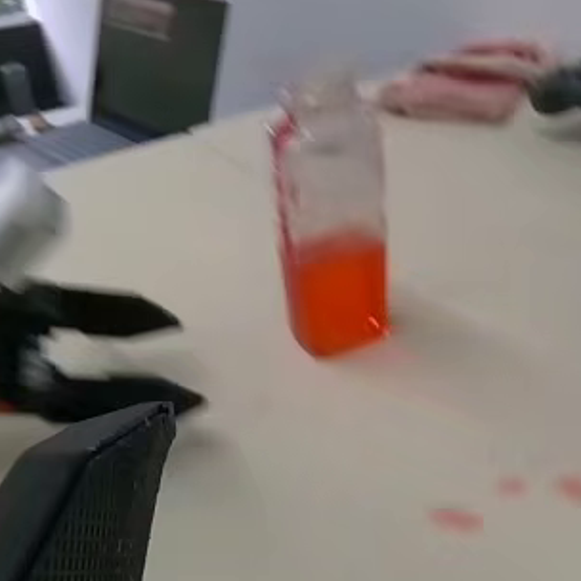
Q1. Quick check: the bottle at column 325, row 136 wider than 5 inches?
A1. No

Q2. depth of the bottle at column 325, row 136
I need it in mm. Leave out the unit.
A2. 389

